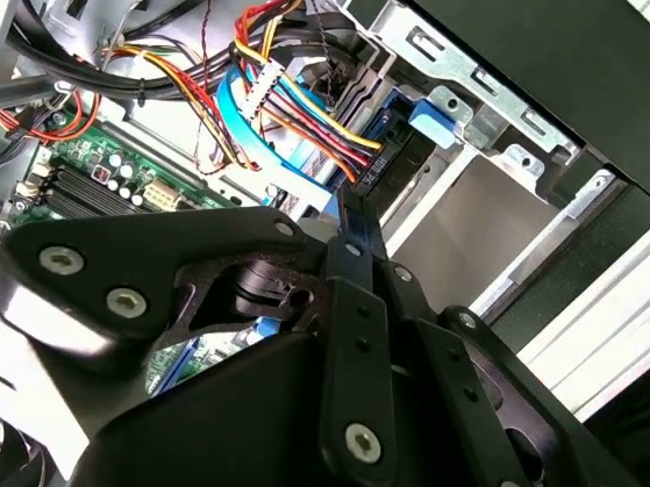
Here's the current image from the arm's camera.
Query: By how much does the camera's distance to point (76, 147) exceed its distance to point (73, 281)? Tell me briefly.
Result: About 237 mm further away.
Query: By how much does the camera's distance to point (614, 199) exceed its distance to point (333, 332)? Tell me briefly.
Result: About 76 mm further away.
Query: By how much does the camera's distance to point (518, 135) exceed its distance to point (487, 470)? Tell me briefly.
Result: About 97 mm further away.
